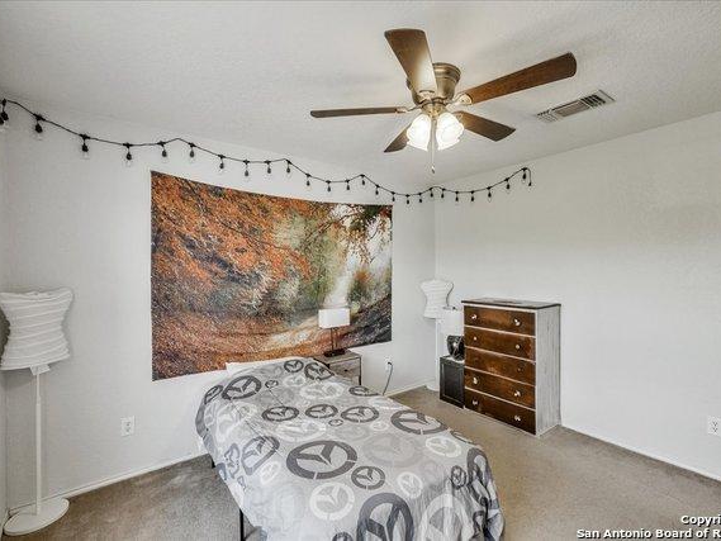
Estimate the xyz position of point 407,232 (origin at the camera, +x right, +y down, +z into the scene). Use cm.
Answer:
(58, -46, 417)

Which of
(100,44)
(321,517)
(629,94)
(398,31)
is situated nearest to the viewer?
(398,31)

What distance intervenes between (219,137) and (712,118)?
3596 millimetres

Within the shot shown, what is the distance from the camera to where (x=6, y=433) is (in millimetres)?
2147

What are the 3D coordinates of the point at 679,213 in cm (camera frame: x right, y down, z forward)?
(235, -42, 245)

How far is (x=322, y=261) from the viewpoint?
345cm

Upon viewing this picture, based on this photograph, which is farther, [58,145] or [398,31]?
[58,145]

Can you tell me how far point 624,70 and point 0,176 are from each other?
11.5 ft

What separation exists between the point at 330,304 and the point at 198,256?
1.31 metres

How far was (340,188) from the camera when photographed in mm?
3613

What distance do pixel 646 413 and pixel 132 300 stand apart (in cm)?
398

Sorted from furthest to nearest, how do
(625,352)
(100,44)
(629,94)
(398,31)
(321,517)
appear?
1. (625,352)
2. (629,94)
3. (100,44)
4. (321,517)
5. (398,31)

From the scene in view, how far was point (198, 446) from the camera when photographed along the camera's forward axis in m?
2.71

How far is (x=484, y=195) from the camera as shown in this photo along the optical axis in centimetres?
382

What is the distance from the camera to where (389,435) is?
6.33ft

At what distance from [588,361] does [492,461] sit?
4.14ft

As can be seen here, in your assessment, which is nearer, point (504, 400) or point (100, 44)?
point (100, 44)

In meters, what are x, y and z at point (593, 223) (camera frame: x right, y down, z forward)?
(2.04, -0.41, 2.93)

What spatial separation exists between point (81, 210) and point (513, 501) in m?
3.39

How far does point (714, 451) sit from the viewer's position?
2.30m

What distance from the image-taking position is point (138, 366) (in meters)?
2.57

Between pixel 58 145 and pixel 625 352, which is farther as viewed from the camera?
pixel 625 352

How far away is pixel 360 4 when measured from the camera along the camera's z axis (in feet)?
4.52
